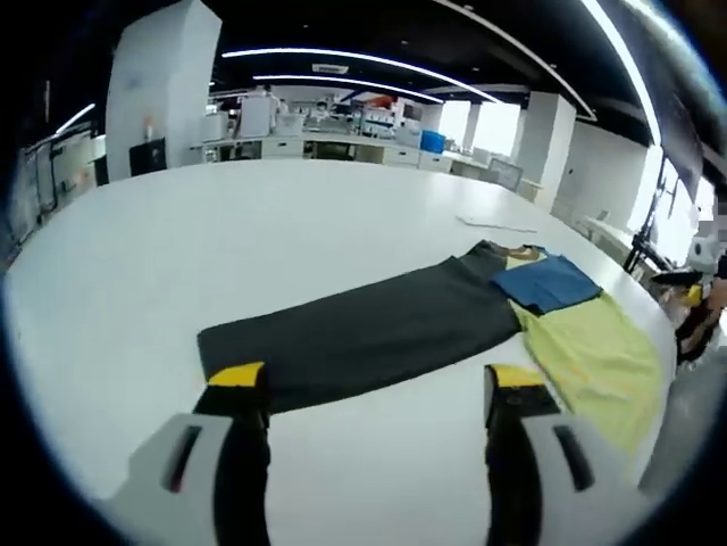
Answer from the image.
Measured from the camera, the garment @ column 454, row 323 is 22.8 centimetres away.
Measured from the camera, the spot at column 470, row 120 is 531.3 centimetres away.
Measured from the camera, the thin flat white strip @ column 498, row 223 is 54.5 centimetres away.
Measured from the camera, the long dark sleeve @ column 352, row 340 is 19.5 centimetres away.
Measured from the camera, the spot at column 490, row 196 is 84.1 centimetres away.
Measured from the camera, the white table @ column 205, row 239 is 28.7 centimetres away.
